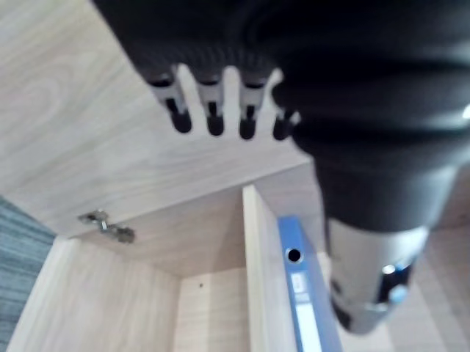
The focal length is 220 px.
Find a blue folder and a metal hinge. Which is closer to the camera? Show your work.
Blue folder: at (305, 316), depth ≈ 30.9 cm
Metal hinge: at (106, 226), depth ≈ 38.7 cm
Comparison: 30.9 < 38.7
Closer: blue folder
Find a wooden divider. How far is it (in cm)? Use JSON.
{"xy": [261, 294], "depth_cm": 23.2}
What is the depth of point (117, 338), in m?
0.435
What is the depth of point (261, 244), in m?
0.271
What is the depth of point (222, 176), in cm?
30.2
